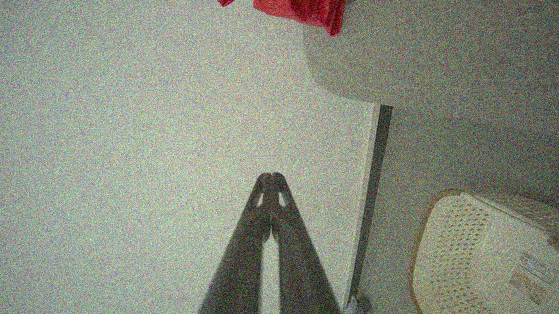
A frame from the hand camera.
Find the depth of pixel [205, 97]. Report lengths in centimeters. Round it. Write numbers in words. fifty-seven centimetres
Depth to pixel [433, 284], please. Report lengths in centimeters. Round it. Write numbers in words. forty-five centimetres
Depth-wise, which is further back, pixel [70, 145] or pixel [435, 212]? pixel [70, 145]
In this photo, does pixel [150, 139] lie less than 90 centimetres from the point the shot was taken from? yes
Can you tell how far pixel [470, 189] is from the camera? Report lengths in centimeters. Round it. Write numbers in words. forty-five centimetres
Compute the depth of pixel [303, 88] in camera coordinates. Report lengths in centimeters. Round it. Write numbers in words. fifty-nine centimetres
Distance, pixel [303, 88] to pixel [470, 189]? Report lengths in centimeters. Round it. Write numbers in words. forty-six centimetres
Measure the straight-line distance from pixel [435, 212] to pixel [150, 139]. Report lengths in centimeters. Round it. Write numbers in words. seventy-one centimetres
